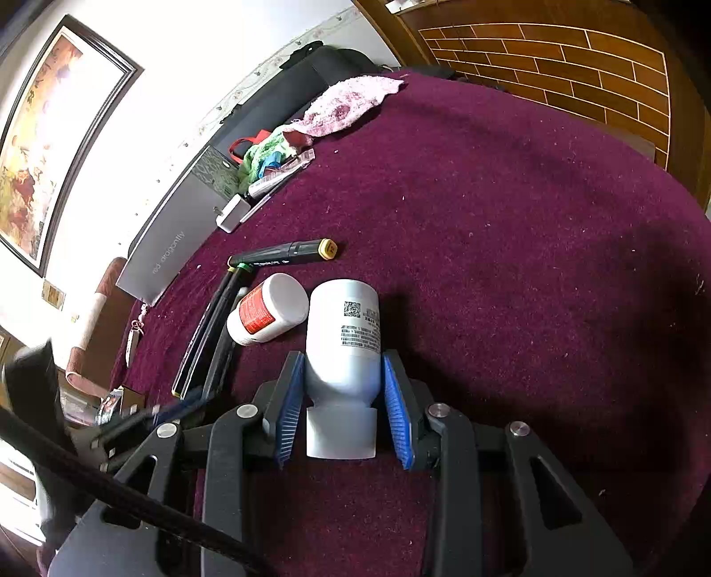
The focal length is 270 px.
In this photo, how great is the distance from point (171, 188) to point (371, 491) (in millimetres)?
1735

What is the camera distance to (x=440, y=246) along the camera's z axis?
140 millimetres

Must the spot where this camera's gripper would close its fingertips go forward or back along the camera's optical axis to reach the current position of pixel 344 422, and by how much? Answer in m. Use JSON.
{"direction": "back", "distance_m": 0.035}

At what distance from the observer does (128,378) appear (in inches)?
15.83

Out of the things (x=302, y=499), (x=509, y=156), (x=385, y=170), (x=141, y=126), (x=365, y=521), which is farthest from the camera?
(x=141, y=126)

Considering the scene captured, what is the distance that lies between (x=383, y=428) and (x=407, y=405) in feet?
0.136

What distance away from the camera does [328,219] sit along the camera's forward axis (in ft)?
0.714

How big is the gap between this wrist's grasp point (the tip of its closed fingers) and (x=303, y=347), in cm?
4.3

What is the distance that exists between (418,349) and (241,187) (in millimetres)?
413

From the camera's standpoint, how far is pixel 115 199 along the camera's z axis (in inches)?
49.42

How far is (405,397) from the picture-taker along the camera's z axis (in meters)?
0.084

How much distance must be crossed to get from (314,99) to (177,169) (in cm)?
90.8

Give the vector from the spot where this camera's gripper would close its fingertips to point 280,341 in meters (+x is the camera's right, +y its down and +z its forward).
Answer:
(-0.043, -0.003, 0.051)

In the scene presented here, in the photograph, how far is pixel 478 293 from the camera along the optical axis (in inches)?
4.50

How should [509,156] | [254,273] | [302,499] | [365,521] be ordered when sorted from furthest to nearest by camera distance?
1. [254,273]
2. [509,156]
3. [302,499]
4. [365,521]

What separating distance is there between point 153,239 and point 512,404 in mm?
487

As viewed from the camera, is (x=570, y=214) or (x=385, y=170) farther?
(x=385, y=170)

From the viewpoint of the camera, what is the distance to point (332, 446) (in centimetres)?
9.2

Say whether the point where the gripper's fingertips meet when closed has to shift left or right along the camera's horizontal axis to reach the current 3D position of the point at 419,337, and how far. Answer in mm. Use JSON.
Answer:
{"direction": "right", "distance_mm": 35}

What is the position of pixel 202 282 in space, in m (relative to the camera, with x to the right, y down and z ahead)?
(-0.185, -0.011, 0.333)

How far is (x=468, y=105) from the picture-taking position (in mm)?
179

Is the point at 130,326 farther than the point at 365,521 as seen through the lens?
Yes

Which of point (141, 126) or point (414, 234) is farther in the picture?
point (141, 126)

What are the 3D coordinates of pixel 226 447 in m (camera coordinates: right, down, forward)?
(-0.030, 0.041, 0.058)

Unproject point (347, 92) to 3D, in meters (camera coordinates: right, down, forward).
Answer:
(0.008, -0.257, 0.286)

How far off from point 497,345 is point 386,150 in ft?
0.640

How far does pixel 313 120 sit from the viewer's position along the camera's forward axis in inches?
11.43
